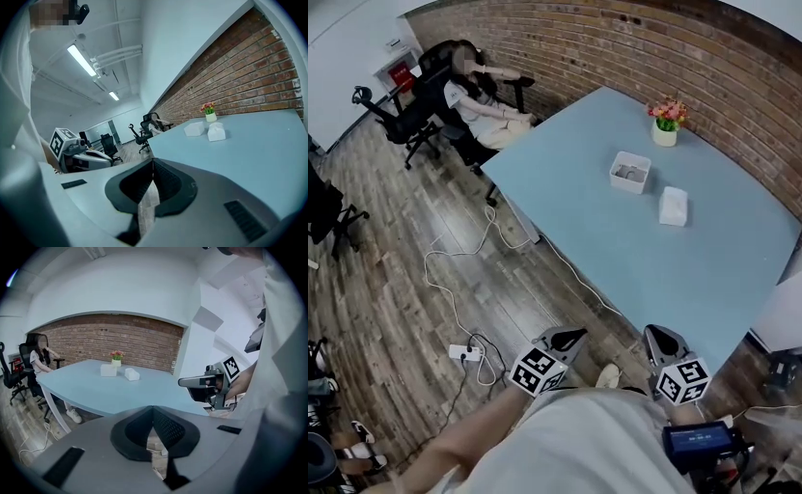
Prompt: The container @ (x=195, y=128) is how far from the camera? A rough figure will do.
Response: about 49 cm

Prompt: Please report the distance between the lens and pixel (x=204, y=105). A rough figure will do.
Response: about 62 cm

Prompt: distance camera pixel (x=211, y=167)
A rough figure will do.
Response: about 20 cm

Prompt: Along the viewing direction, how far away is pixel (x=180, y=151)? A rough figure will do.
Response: about 40 cm

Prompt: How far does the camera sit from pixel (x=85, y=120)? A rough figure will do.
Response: about 380 cm

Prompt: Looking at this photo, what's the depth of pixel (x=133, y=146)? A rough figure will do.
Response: about 359 cm

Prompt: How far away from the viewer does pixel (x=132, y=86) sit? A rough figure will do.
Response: about 357 cm

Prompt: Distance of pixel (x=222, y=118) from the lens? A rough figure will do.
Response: about 57 cm

